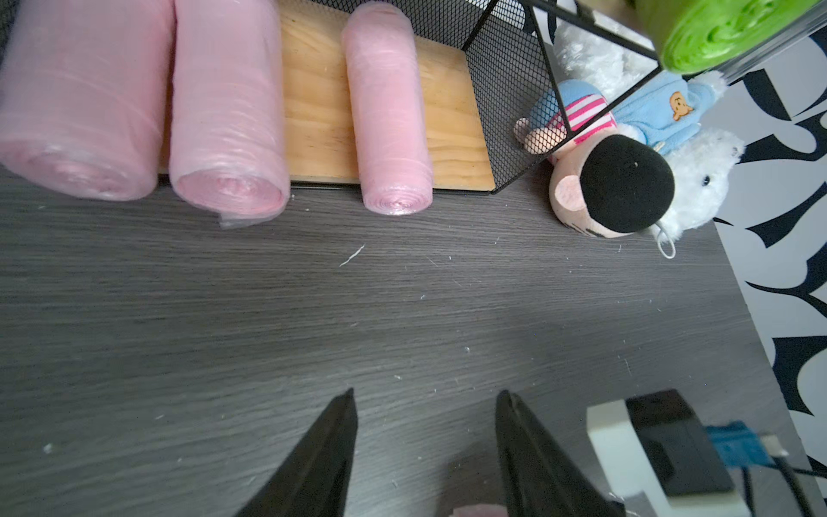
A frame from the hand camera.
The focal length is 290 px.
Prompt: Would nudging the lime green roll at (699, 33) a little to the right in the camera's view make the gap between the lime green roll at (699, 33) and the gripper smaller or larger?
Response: Larger.

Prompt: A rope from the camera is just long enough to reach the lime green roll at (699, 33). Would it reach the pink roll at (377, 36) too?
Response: No.

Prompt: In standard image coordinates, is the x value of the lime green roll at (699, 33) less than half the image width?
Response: No.

